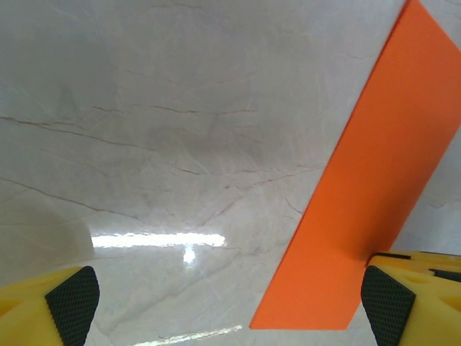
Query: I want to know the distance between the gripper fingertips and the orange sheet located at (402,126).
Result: About 14.3 cm.
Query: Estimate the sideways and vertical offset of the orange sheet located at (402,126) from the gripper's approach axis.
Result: 10.5 cm right, then 2.4 cm up.
